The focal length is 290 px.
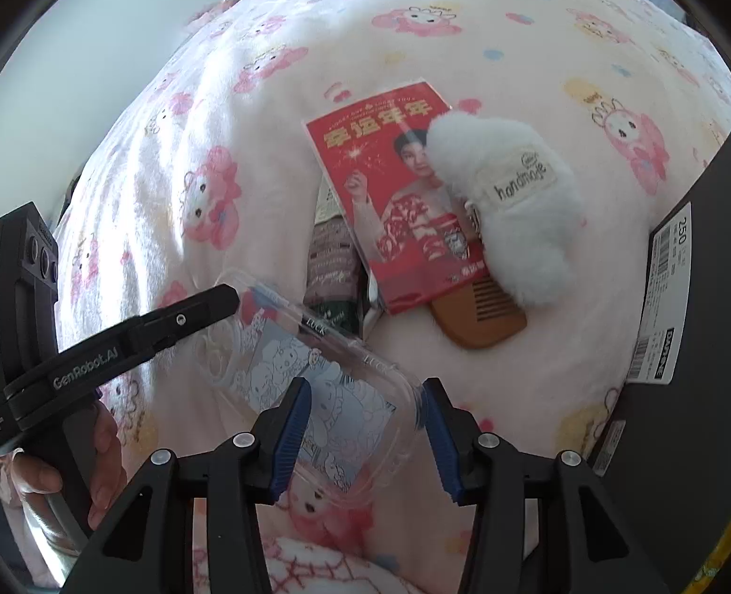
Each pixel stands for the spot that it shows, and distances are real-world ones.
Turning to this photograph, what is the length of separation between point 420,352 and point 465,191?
77mm

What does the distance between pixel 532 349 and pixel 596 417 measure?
53 mm

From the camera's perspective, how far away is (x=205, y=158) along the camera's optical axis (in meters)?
0.199

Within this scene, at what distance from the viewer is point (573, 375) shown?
10.9cm

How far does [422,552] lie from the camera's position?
0.346 feet

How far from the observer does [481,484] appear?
6.1 centimetres

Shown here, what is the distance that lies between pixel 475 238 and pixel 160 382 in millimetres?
221

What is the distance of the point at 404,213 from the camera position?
142 mm

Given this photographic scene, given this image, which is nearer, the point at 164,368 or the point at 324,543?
the point at 324,543

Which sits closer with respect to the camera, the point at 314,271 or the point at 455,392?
the point at 455,392

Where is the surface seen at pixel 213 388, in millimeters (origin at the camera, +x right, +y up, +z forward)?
(-92, -55, 153)

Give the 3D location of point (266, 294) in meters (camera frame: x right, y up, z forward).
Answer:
(-0.055, 0.002, 0.155)

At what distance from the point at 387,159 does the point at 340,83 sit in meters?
0.103

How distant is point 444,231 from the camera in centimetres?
13.8

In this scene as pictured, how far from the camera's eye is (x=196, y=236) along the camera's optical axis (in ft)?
0.601

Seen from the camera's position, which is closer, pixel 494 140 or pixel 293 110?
pixel 494 140

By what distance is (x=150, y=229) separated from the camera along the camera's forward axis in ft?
0.657

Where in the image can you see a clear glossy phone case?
[317, 388]
